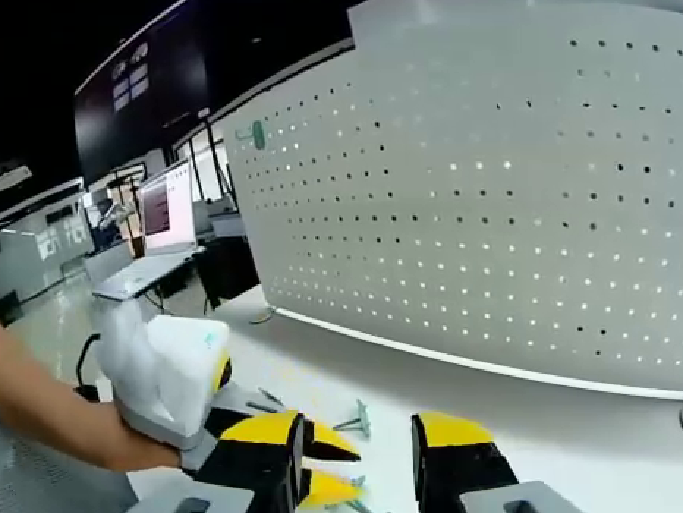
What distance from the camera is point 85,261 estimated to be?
300.8 centimetres

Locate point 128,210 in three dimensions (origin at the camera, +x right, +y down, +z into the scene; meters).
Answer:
(-3.162, -0.720, 3.779)

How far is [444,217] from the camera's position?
0.29 metres

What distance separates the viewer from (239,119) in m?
0.44

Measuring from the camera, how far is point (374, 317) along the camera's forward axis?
16.12 inches

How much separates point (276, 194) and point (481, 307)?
0.32 m

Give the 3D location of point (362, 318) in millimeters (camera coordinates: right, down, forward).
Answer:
(30, 87, 426)

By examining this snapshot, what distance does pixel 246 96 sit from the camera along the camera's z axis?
4.44 meters

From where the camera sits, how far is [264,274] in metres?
0.56

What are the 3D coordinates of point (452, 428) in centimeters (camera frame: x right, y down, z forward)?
(3.4, 5.4, 8.2)

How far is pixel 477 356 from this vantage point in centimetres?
32.2

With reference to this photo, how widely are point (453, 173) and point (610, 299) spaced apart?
192 millimetres

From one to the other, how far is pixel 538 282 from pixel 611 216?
0.10 m

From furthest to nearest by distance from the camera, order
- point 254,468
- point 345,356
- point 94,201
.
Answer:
point 94,201 > point 345,356 > point 254,468

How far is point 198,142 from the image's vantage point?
5.02 meters

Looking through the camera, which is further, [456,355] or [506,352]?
[456,355]

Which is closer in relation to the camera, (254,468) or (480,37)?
(254,468)

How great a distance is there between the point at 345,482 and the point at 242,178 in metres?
0.47

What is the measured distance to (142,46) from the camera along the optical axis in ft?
1.76

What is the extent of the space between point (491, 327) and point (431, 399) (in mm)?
101

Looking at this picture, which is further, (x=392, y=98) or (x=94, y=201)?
(x=94, y=201)

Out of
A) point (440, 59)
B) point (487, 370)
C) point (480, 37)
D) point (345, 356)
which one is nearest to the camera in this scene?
point (480, 37)

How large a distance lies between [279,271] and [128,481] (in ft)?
1.33
